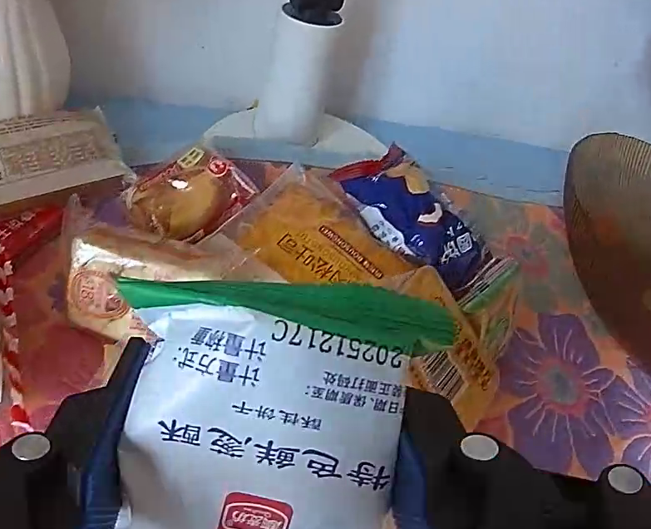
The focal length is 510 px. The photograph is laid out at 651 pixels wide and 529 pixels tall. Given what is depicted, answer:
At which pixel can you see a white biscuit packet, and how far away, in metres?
(267,423), 0.087 metres

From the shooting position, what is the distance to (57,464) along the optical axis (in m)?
0.070

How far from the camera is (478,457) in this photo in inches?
3.15

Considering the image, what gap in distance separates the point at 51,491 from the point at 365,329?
64 mm

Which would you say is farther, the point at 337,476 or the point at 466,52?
the point at 466,52

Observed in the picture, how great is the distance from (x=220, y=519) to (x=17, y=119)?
303 millimetres

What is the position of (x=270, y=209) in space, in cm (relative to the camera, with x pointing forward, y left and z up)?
(28.0, 3.0, 3.0)

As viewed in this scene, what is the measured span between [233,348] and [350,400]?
2.3 centimetres

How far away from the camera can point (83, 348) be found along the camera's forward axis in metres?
0.230

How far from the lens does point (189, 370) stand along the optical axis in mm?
91

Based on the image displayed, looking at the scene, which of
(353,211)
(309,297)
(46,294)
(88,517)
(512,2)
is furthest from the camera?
(512,2)

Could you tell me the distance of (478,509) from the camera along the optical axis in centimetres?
7.1

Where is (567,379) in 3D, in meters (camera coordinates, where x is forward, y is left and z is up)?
(0.300, -0.157, -0.075)

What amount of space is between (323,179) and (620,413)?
25.1 cm

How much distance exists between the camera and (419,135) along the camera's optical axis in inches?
18.07

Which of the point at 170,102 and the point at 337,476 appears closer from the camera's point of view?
the point at 337,476

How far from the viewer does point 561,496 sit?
74 millimetres

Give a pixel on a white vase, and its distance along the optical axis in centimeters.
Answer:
[7,32], 24.7 centimeters

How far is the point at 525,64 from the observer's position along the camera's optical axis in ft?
1.388

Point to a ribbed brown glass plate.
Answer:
(637,307)
